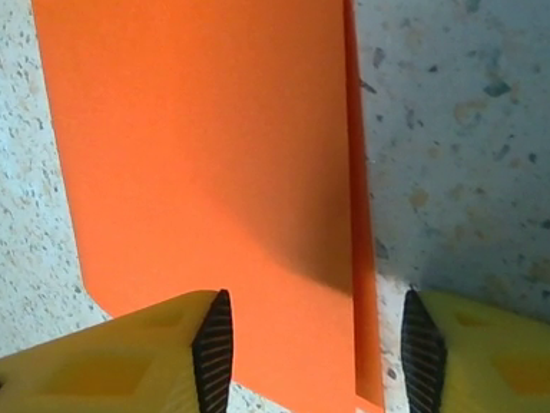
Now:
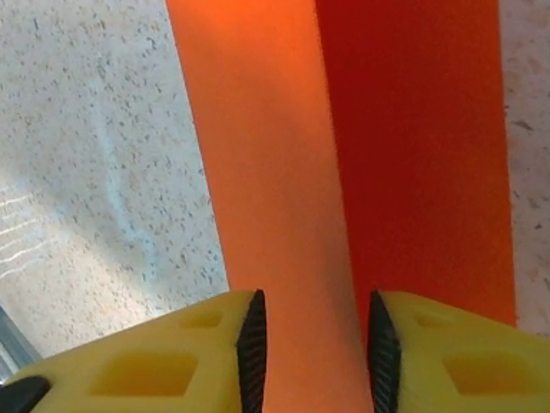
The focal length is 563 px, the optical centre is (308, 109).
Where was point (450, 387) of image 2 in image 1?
on the gripper
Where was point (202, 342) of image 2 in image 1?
on the gripper
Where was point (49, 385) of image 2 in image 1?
on the gripper
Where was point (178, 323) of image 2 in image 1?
on the gripper
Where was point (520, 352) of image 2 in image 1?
on the gripper
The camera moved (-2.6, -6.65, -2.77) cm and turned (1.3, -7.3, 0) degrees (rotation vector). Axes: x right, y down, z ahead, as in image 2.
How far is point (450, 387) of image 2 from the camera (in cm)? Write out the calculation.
Match in image 1: it moves with the camera, so can't triangulate
Estimated depth ~ 6.1 cm
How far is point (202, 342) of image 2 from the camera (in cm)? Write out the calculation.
Match in image 1: it moves with the camera, so can't triangulate
Estimated depth ~ 7.1 cm
